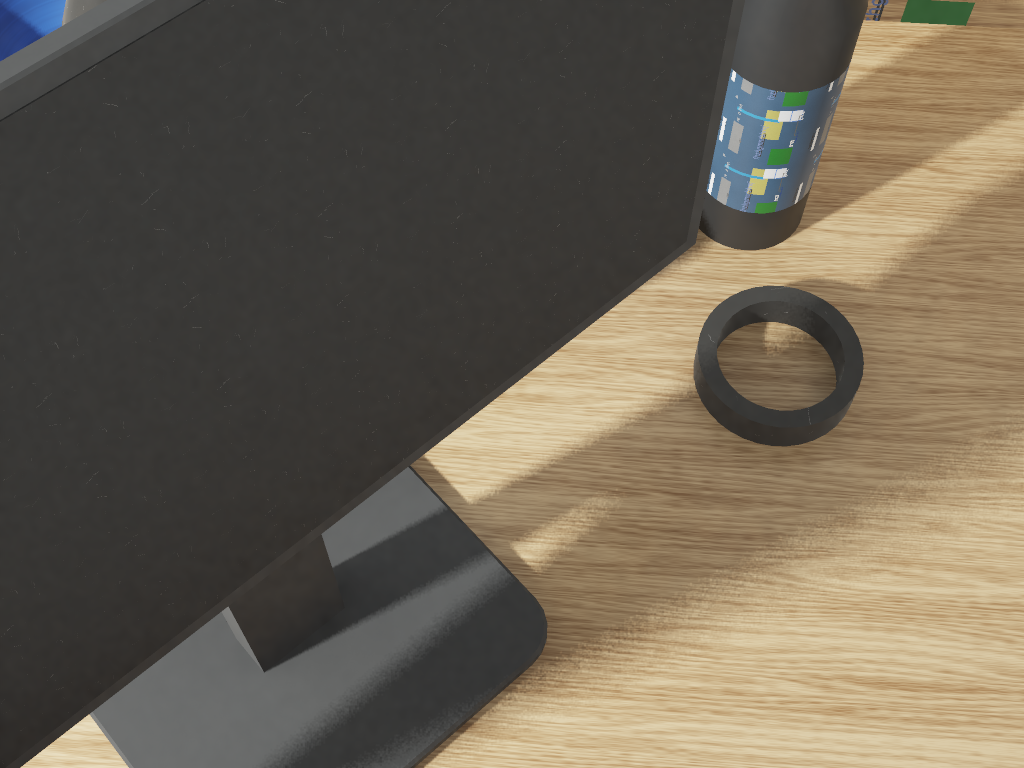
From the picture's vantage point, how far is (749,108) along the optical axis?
0.752m

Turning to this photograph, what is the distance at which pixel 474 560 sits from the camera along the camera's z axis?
748 mm

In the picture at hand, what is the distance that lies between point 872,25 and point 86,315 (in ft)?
2.375

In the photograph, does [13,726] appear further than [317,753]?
No

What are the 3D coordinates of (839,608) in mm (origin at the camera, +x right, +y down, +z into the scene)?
(182, 125, 744)

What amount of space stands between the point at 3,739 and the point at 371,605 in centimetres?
23.5

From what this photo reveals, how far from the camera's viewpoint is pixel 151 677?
715 millimetres

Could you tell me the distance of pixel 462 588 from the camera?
2.428 feet

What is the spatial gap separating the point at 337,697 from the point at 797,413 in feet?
1.005

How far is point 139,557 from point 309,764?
8.83 inches

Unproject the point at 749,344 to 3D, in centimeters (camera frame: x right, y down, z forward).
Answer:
(14.7, -2.4, 82.9)

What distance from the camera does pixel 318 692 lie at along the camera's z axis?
711 millimetres

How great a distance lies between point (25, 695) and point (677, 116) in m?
0.359

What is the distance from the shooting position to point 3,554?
44.8cm

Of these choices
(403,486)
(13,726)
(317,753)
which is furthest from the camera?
(403,486)

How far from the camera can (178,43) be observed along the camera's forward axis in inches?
13.56

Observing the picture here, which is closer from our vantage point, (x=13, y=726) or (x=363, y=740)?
(x=13, y=726)

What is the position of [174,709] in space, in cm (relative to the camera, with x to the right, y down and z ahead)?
(-17.8, 17.2, 70.7)

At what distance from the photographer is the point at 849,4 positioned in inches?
27.40

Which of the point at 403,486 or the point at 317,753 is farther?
the point at 403,486

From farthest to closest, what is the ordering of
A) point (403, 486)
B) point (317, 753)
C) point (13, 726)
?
1. point (403, 486)
2. point (317, 753)
3. point (13, 726)

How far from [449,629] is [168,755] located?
6.29 inches

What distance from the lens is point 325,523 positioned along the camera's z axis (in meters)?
0.615
